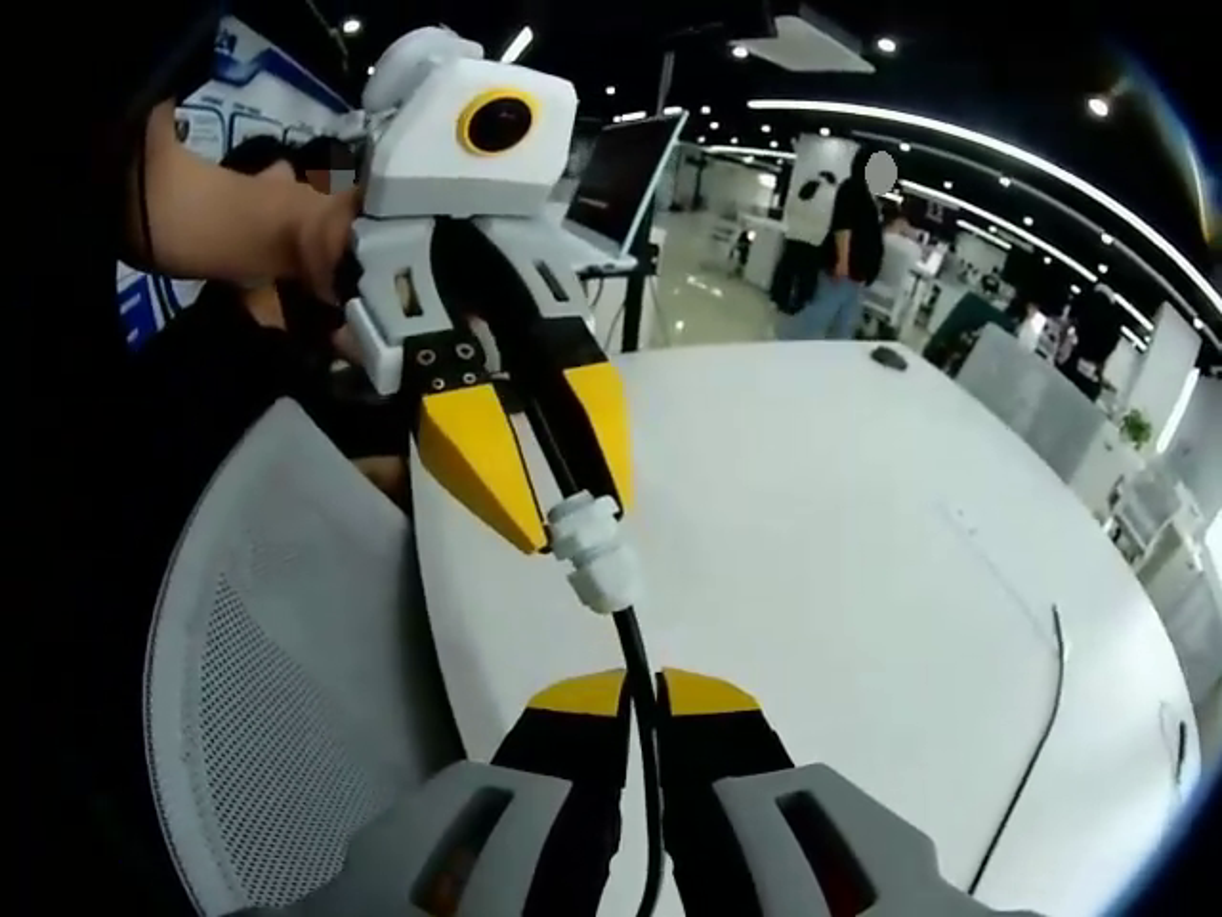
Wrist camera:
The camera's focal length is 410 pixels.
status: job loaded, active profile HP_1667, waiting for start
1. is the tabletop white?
Yes, it's white
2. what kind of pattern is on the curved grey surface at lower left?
Mesh of small holes
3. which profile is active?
HP_1667
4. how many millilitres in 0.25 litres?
250 mL
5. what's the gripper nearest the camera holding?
It's holding a thin black cable between its yellow-tipped jaws.
6. Tell me the actual length of the gland near (589, 541). No need to be exact.
3 cm
